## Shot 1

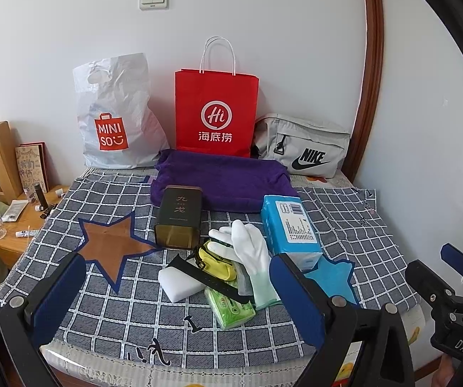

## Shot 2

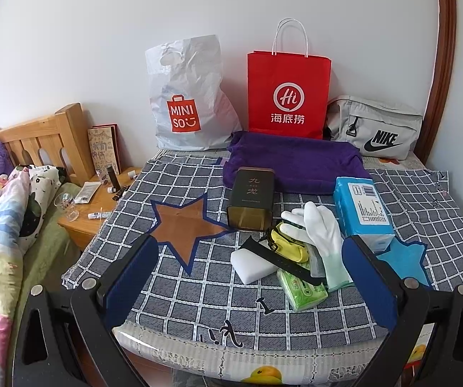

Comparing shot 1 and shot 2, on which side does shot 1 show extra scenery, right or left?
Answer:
right
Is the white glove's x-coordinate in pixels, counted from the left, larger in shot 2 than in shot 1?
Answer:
yes
